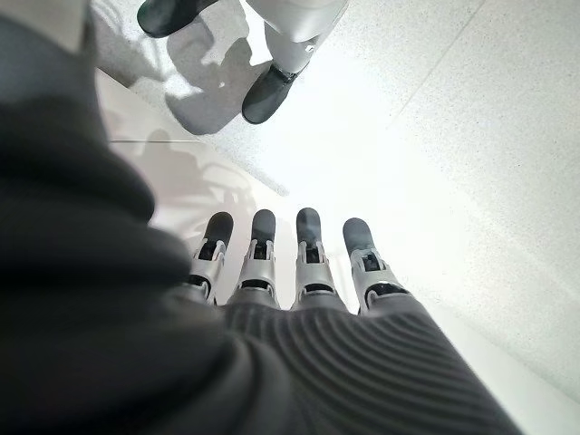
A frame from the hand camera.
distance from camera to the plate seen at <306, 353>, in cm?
Not visible
